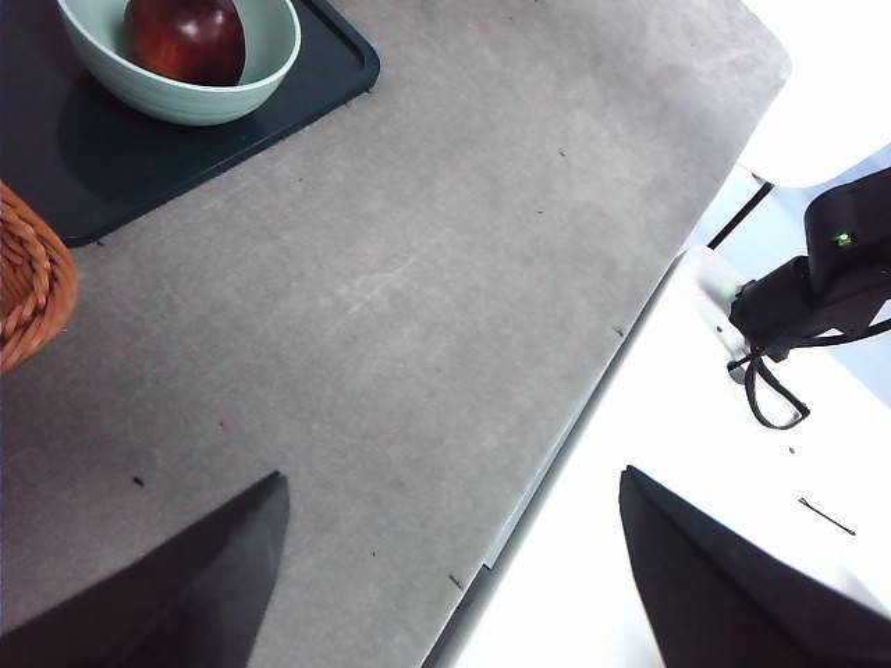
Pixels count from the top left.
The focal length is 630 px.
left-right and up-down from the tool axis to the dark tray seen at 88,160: Left by 192 mm, up by 40 mm.
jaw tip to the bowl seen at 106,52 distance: 296 mm.
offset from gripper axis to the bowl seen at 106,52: Left by 168 mm, up by 92 mm.
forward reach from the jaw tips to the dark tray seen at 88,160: 237 mm.
